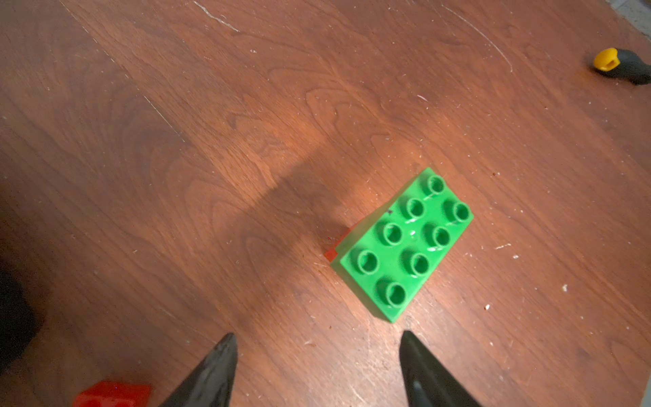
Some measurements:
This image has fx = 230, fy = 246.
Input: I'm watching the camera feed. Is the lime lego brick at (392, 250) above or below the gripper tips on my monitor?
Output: The lime lego brick at (392, 250) appears above the gripper tips in the image.
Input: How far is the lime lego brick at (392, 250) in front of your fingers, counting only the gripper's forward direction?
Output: Looks like 0.7 inches.
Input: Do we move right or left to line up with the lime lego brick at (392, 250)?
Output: Right, judging by the image.
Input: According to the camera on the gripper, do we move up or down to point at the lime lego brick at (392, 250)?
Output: Should be up.
